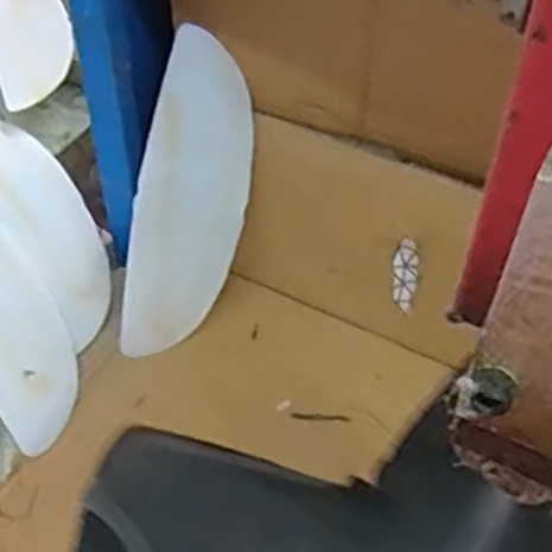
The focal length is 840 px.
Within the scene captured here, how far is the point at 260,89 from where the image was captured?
0.550 m

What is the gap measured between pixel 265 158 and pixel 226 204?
43mm

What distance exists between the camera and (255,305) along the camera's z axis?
0.605m

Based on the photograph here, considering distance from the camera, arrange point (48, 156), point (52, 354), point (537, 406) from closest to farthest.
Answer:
point (537, 406), point (52, 354), point (48, 156)

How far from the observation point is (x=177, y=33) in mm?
527

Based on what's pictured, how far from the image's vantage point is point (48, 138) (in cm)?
66.9

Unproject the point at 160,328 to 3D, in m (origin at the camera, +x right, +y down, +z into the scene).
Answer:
(-0.080, 0.036, 0.579)

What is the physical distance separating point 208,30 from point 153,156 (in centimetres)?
8.7

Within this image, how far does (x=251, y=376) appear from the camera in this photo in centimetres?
58.4

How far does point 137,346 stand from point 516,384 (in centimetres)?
44.1

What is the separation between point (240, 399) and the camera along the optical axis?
0.580 metres

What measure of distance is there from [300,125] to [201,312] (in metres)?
0.146

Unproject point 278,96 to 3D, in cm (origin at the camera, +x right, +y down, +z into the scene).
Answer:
(0.1, -11.7, 55.2)

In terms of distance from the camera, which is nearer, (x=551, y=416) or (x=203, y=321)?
(x=551, y=416)

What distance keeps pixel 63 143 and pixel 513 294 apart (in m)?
0.575

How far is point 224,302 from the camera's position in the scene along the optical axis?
602mm

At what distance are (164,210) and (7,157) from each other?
0.165 meters

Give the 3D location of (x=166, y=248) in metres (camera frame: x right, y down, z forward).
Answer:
(-0.075, -0.019, 0.567)

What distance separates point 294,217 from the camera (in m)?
0.600

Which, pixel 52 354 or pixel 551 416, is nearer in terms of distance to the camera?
pixel 551 416

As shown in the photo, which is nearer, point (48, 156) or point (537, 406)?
point (537, 406)

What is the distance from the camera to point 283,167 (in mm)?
584

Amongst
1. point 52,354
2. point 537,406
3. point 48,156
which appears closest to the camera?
point 537,406
